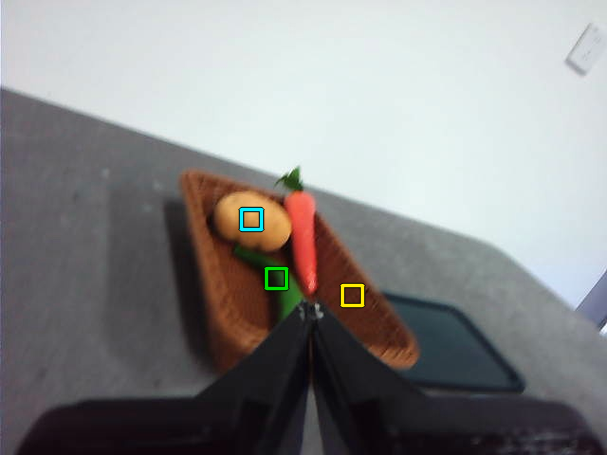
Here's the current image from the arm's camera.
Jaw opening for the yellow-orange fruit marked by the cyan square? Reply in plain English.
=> The span of the yellow-orange fruit marked by the cyan square from edge to edge is 2.6 inches.
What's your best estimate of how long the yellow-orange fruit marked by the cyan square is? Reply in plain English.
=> Along its longest axis, the yellow-orange fruit marked by the cyan square measures 3.7 inches.
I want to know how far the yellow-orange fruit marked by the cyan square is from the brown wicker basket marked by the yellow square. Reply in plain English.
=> The yellow-orange fruit marked by the cyan square and the brown wicker basket marked by the yellow square sit about 5.5 inches from each other.
